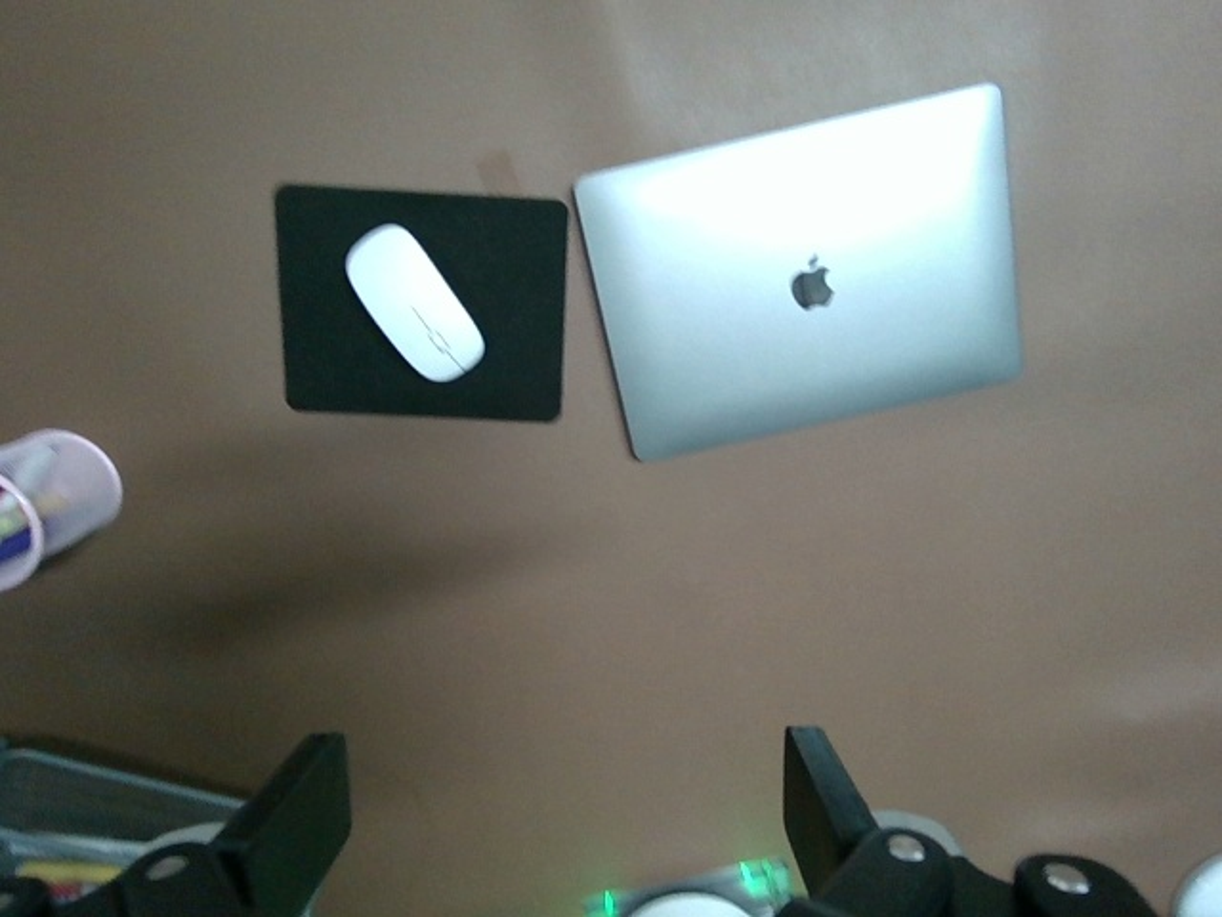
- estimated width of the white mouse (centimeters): 5.6
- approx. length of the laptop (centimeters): 30.0
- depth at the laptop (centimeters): 53.3
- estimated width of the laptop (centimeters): 21.0
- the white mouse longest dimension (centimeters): 11.5
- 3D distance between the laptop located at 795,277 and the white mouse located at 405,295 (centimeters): 27.6
